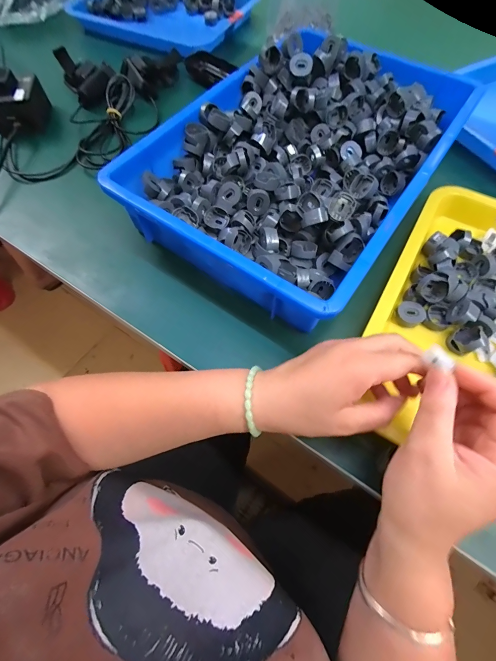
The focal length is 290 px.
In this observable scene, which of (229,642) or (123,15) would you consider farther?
(123,15)

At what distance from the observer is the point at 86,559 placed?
0.570 feet

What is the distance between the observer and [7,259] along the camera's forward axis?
1.052 meters

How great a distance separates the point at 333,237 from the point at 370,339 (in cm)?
12.7

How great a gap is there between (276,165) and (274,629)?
1.410ft

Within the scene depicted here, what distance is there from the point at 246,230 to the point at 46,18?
0.654m

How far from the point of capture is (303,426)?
0.216 meters

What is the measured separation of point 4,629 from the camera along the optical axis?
0.139 m

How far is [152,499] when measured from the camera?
26.9cm

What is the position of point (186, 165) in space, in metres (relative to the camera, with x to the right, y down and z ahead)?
(-0.076, -0.204, 0.362)

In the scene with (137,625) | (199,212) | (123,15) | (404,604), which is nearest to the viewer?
(137,625)

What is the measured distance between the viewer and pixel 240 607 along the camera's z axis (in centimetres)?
21.2

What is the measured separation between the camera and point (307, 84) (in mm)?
396

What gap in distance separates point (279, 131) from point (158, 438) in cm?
41.6

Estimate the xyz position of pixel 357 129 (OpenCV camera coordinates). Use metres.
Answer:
(0.146, -0.268, 0.392)

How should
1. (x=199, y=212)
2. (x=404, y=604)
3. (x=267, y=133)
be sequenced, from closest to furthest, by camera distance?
(x=404, y=604), (x=199, y=212), (x=267, y=133)

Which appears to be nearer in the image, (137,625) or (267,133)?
(137,625)

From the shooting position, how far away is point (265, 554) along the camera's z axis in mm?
461

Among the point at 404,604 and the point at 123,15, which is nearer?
the point at 404,604

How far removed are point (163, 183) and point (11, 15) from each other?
0.556 meters

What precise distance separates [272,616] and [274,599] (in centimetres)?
1.4

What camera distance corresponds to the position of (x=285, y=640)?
20.3 cm

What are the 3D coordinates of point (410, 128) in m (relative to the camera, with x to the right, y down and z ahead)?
(0.203, -0.252, 0.367)
